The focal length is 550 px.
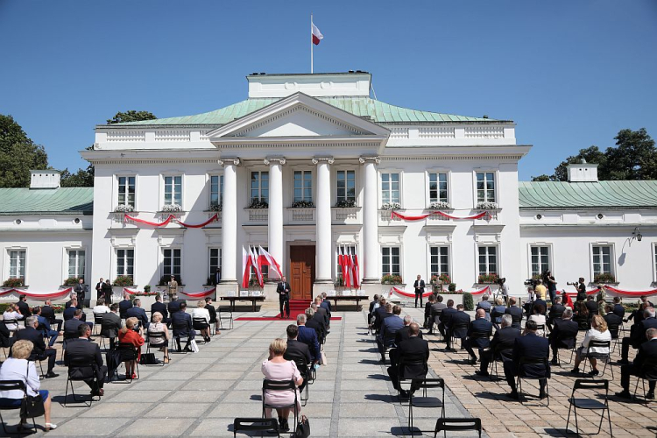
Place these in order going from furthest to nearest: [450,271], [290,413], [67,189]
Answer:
[67,189] > [450,271] > [290,413]

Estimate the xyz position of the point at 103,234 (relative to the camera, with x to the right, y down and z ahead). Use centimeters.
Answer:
(-1322, 90, 3231)

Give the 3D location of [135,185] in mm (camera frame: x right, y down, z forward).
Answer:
(-11452, -1999, 32562)

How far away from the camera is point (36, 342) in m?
11.9

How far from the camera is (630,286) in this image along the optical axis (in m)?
31.7

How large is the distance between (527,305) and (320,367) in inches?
370

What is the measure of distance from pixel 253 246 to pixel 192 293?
4559mm

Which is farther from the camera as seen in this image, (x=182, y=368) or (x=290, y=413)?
(x=182, y=368)

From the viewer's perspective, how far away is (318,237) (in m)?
29.2

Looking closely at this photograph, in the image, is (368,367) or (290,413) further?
(368,367)

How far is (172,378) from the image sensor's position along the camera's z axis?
12305mm

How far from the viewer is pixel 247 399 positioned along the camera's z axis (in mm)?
10312

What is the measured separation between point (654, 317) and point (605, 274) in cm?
2046

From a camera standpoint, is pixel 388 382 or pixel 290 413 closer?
pixel 290 413

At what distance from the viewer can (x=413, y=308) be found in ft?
92.8

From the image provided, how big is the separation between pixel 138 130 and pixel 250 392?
83.7 ft

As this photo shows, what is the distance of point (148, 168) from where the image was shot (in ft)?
107

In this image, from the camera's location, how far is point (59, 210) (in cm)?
3466

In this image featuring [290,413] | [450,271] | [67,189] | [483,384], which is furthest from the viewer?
[67,189]

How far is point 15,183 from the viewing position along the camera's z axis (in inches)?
1971

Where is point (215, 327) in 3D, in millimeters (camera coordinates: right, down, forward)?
(-3936, 3783, 19203)

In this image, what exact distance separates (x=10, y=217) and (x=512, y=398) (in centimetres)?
3302

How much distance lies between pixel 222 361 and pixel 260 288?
14350 millimetres
